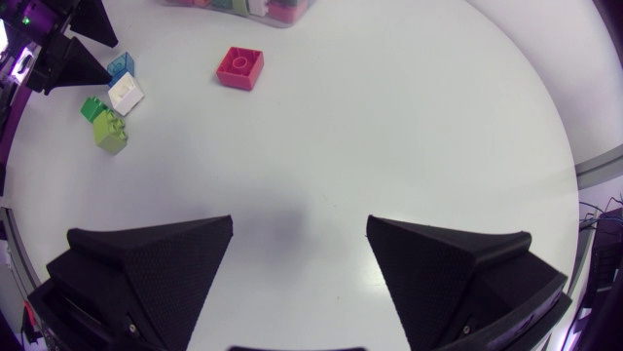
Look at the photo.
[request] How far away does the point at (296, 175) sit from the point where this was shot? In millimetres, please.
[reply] 172 mm.
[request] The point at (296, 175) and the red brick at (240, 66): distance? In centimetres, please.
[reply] 10.9 cm.
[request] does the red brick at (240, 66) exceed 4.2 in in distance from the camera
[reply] Yes.
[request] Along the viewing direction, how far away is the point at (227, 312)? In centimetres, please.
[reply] 14.0 cm.
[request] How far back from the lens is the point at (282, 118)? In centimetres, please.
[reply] 18.3 cm.
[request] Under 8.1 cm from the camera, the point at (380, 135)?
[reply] No.
